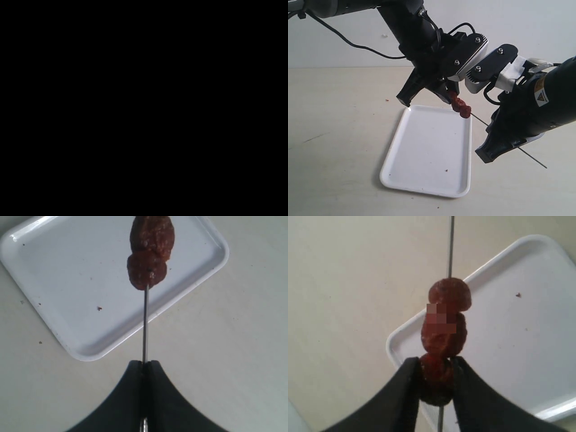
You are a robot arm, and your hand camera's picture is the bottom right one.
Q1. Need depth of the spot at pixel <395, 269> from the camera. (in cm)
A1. Relative to the camera, the spot at pixel <395, 269> sits at a depth of 31.6 centimeters.

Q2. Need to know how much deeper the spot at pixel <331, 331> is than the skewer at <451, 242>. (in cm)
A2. How much farther the spot at pixel <331, 331> is than the skewer at <451, 242> from the camera: 9.7 centimeters.

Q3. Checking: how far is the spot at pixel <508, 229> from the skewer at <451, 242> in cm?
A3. Measured point to point, the spot at pixel <508, 229> and the skewer at <451, 242> are 6.9 centimeters apart.

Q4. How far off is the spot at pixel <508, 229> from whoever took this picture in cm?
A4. The estimated depth of the spot at pixel <508, 229> from the camera is 25.5 centimeters.

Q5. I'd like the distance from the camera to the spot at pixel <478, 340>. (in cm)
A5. From the lens, the spot at pixel <478, 340> is about 28.6 centimeters away.

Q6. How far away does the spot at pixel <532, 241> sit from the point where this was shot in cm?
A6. From where the picture was taken, the spot at pixel <532, 241> is about 24.6 centimeters away.

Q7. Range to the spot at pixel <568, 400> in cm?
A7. From where the picture was taken, the spot at pixel <568, 400> is about 25.5 centimeters away.

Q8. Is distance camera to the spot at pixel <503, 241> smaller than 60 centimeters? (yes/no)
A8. yes

